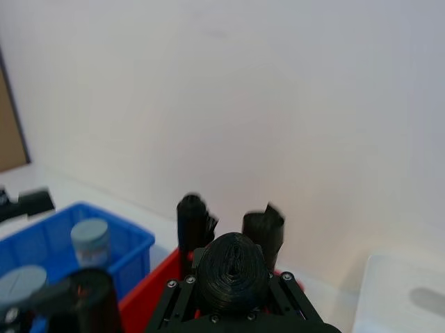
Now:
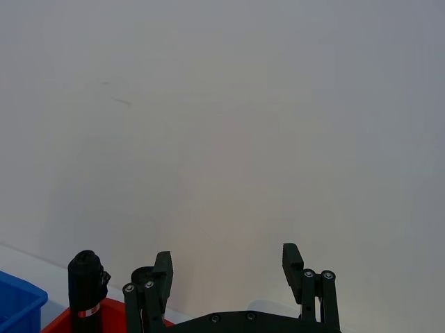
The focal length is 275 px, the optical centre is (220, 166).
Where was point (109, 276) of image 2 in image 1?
[216, 221]
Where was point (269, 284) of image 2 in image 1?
[387, 238]
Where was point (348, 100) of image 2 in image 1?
out of view
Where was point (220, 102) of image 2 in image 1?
[337, 19]
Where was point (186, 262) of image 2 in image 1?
[286, 212]
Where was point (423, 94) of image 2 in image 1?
out of view
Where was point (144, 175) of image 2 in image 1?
[241, 118]
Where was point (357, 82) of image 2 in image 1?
out of view
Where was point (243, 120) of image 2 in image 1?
[367, 39]
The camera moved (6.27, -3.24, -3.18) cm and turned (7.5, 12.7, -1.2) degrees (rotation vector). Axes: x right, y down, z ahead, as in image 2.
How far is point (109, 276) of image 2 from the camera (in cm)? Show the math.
In image 1: (216, 221)
Lens distortion: small
With the camera's turn undone = (216, 221) rotated by (-7.5, -12.7, 1.2) degrees = (151, 261)
Disparity in x = 151 − 109 = 42 px
Pixels from centre = 151 − 220 = -69 px
Depth = (focal length × move right − pixels from centre × move ahead) / disparity = (275 × 6.27 − (-69) × (-3.18)) / 42 = (1724.25 − 219.42) / 42 = 1504.83 / 42 = 35.8 cm
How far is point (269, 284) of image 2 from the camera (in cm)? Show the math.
In image 1: (387, 238)
Lens distortion: small
With the camera's turn undone = (387, 238) rotated by (-7.5, -12.7, 1.2) degrees = (316, 271)
Disparity in x = 316 − 269 = 47 px
Pixels from centre = 316 − 220 = 96 px
Depth = (focal length × move right − pixels from centre × move ahead) / disparity = (275 × 6.27 − 96 × (-3.18)) / 47 = (1724.25 − (-305.28)) / 47 = 2029.53 / 47 = 43.2 cm
